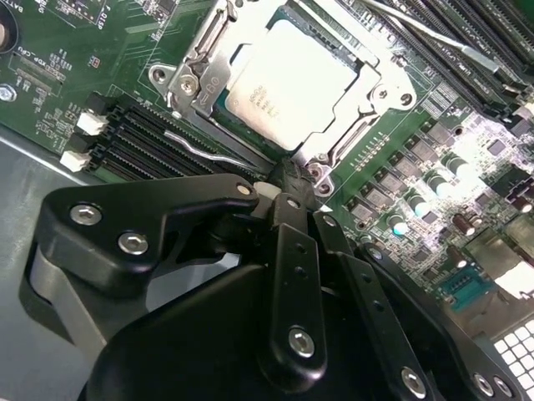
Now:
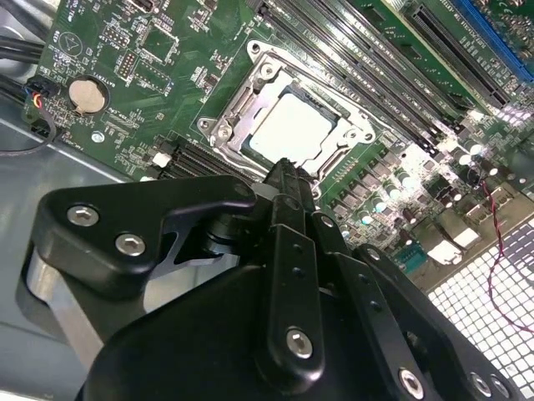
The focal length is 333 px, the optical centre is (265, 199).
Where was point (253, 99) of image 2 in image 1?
[228, 30]
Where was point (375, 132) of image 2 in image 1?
[416, 92]
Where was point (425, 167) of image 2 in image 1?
[491, 151]
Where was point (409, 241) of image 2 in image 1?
[461, 263]
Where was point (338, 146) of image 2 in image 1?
[360, 113]
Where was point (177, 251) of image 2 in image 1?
on the gripper
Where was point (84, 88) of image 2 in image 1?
out of view
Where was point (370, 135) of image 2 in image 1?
[408, 97]
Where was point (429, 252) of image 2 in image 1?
[495, 279]
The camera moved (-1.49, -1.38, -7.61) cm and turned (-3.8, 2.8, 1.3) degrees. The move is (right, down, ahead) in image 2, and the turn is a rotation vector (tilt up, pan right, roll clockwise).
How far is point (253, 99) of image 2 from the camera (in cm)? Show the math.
Match in image 1: (228, 30)
Lens distortion: small
Without the rotation = (228, 30) rotated by (3.8, -2.8, -1.3) degrees = (205, 1)
Disparity in y = 1 - 99 = -98 px
Pixels from centre = 1 - 199 = -198 px
Depth = (focal length · move down - pixels from centre · move ahead) / disparity = (333 · (-1.38) - (-198) · (-7.61)) / (-98) = (-459.54 - 1506.78) / (-98) = -1966.32 / (-98) = 20.1 cm
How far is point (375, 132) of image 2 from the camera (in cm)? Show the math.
Match in image 1: (416, 92)
Lens distortion: small
Without the rotation = (416, 92) rotated by (3.8, -2.8, -1.3) degrees = (397, 66)
Disparity in y = 66 - 132 = -66 px
Pixels from centre = 66 - 199 = -133 px
Depth = (focal length · move down - pixels from centre · move ahead) / disparity = (333 · (-1.38) - (-133) · (-7.61)) / (-66) = (-459.54 - 1012.13) / (-66) = -1471.67 / (-66) = 22.3 cm
